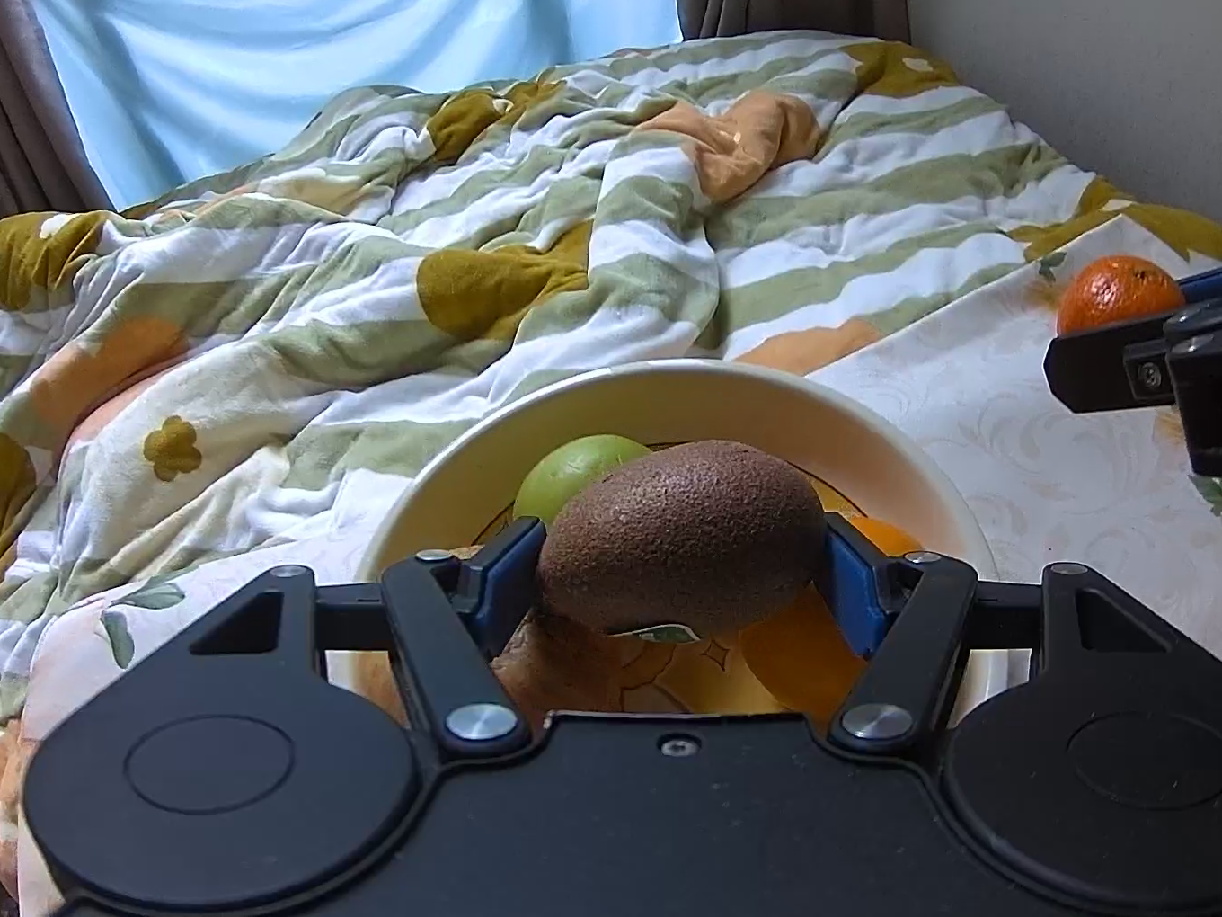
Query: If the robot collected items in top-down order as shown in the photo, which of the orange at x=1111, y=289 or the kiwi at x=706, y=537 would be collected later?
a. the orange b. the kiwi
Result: b. the kiwi
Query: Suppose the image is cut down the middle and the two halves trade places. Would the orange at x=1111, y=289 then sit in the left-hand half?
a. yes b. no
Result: a. yes
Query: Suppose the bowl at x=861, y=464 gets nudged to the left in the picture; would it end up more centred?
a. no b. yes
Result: b. yes
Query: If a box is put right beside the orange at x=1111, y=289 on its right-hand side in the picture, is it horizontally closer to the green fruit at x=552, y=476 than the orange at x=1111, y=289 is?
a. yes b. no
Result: b. no
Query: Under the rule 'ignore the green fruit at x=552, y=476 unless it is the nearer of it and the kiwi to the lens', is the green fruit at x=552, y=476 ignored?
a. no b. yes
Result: b. yes
